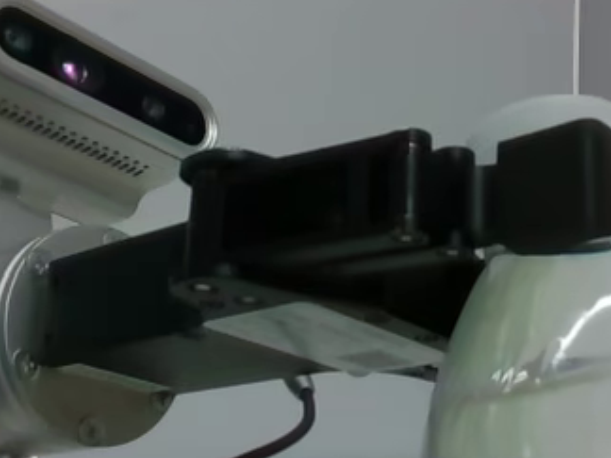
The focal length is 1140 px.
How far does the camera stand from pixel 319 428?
82.1 centimetres

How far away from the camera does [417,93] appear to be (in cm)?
81.8

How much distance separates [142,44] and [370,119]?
6.59 inches

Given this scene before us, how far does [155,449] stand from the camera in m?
0.79

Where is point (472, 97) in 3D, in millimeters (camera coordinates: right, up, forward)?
(121, 96, 830)

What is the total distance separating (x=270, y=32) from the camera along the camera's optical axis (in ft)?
2.58

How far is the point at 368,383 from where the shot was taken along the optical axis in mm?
828

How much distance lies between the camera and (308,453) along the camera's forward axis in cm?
82.0

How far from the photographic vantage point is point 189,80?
0.77 metres

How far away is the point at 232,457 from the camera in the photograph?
29.58 inches

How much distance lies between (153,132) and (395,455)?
551mm

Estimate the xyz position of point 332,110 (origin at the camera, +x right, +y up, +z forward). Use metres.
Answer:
(0.019, 0.084, 0.803)

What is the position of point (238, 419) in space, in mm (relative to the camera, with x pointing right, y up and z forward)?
(-47, -134, 804)

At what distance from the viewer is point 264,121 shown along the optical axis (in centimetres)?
79.0
